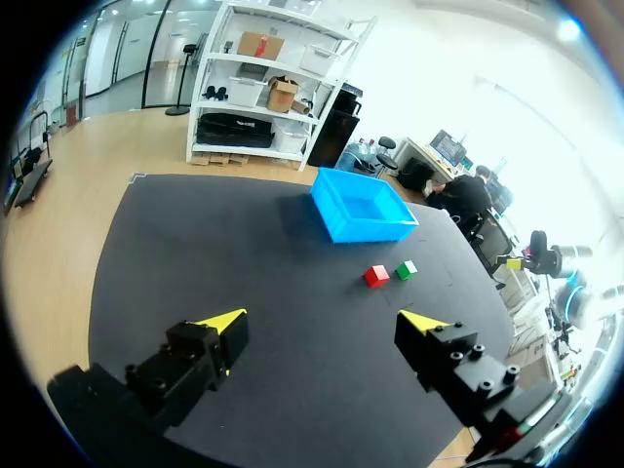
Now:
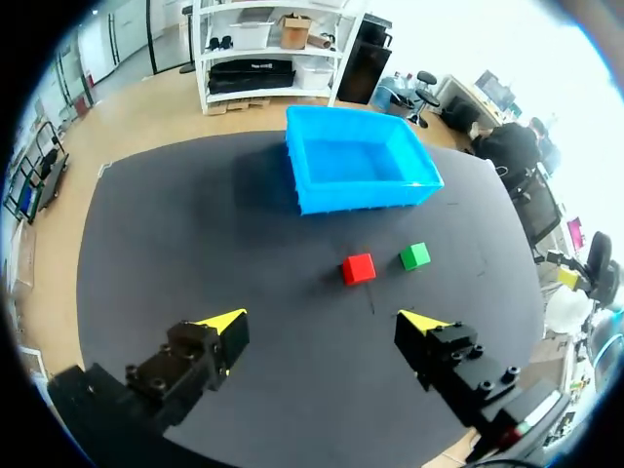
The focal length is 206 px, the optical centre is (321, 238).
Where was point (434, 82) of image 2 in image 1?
[393, 146]
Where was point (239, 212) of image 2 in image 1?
[290, 237]
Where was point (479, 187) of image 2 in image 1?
[438, 229]
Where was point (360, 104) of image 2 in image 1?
[329, 168]
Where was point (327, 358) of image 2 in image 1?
[371, 336]
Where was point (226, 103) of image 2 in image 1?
[209, 155]
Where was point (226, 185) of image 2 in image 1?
[275, 217]
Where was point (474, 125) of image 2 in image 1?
[428, 183]
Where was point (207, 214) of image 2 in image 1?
[264, 236]
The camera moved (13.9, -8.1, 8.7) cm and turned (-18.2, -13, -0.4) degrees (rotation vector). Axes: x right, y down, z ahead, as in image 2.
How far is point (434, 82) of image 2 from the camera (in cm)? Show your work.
Match in image 1: (393, 146)
Lens distortion: too large to triangulate
Depth ≈ 146.4 cm
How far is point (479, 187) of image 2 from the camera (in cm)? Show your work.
Match in image 1: (438, 229)
Lens distortion: too large to triangulate
Depth ≈ 43.8 cm
